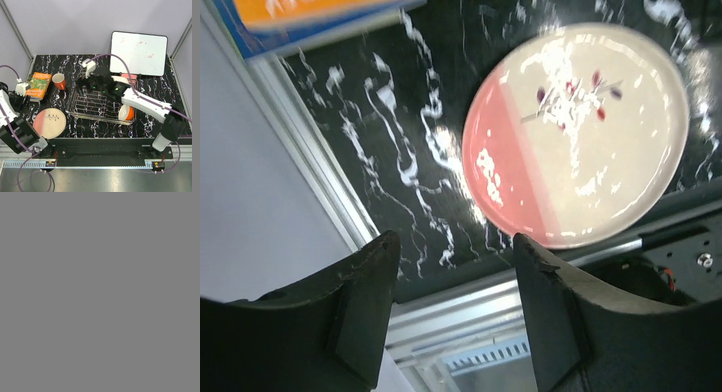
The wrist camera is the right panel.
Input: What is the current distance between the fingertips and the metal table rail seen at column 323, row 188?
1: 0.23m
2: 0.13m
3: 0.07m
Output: 1
